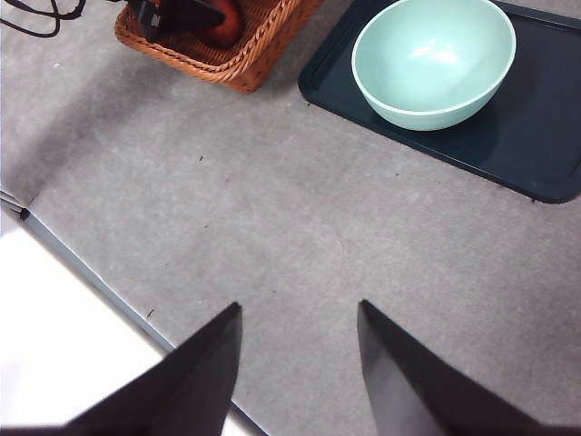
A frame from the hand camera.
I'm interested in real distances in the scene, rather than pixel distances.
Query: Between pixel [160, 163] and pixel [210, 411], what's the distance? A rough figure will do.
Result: 376mm
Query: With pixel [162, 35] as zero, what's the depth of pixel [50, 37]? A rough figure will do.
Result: 162mm
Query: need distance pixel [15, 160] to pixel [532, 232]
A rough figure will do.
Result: 560mm
